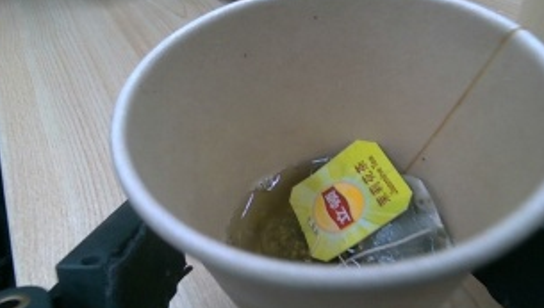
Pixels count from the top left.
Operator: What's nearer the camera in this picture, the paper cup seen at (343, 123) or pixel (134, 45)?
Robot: the paper cup seen at (343, 123)
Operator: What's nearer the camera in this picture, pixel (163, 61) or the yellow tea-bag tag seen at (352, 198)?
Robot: pixel (163, 61)
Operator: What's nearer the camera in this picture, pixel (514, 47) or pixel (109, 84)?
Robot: pixel (514, 47)
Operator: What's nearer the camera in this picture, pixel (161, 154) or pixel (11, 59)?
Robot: pixel (161, 154)
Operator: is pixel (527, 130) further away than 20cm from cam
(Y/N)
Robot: N
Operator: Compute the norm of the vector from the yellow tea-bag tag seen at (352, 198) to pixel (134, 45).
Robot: 21cm
